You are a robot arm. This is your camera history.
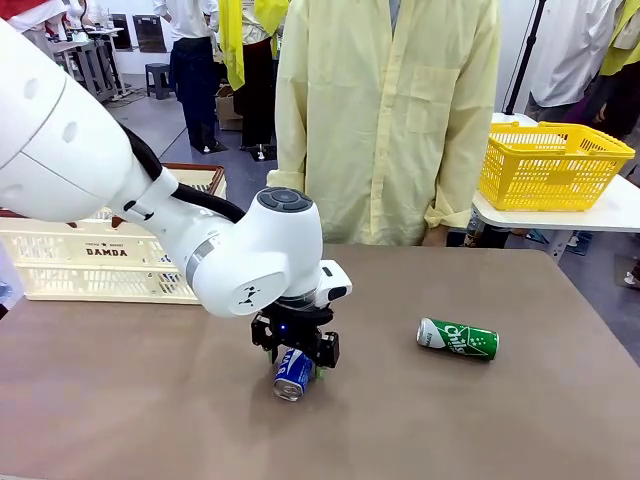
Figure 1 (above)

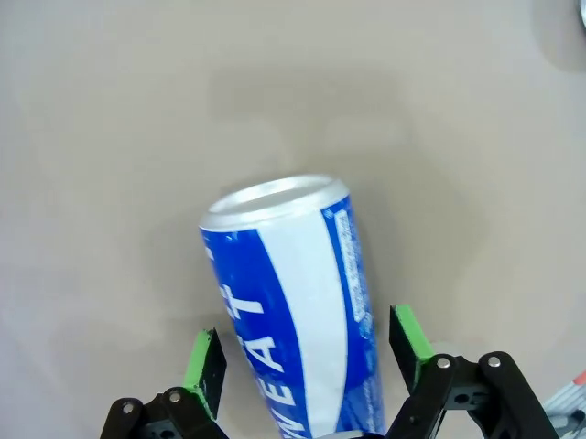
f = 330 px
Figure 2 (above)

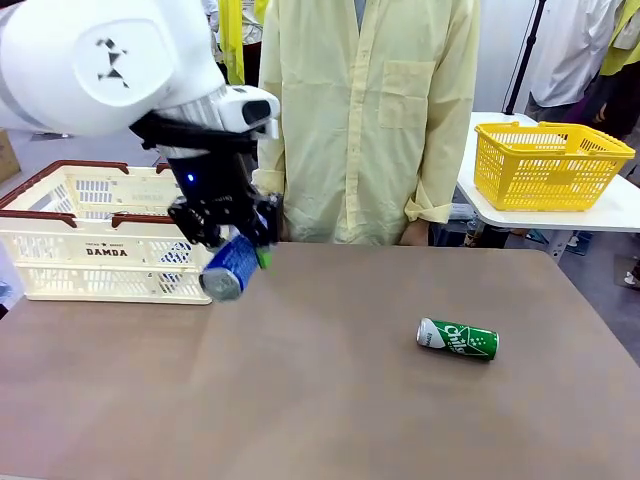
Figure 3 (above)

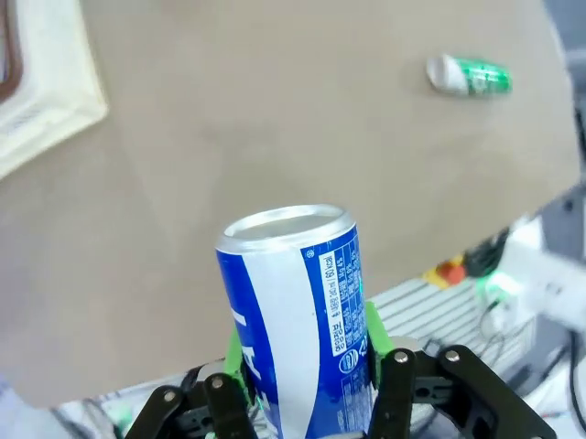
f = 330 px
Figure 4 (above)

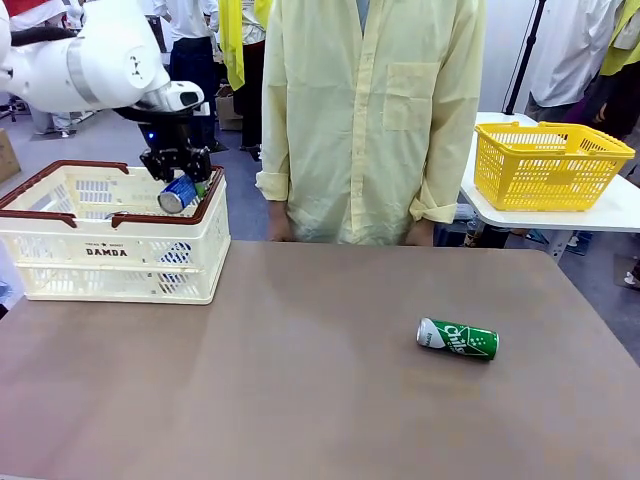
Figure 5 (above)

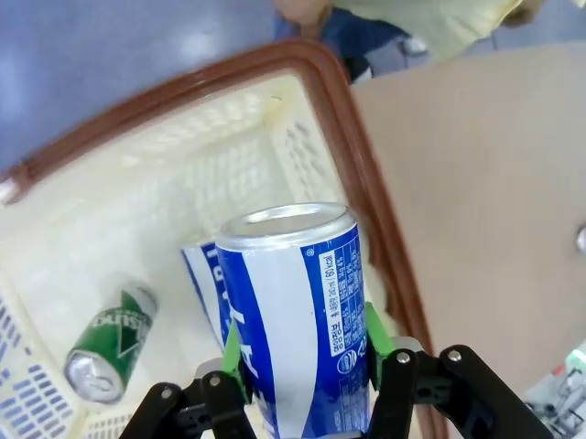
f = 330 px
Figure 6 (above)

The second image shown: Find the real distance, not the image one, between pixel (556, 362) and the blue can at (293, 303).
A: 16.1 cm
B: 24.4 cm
B
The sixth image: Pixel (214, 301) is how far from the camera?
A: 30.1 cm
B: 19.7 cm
A
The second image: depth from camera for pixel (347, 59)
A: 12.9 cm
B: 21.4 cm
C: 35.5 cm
A
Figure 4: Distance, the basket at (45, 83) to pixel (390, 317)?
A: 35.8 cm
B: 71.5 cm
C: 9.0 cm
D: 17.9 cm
B
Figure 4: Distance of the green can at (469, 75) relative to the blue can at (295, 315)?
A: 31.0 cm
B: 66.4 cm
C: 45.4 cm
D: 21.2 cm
C
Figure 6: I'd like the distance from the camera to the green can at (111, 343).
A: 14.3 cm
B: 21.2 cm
B
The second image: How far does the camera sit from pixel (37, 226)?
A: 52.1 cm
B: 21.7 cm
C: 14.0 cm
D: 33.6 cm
C
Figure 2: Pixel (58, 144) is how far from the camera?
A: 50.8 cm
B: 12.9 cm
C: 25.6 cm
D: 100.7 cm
B
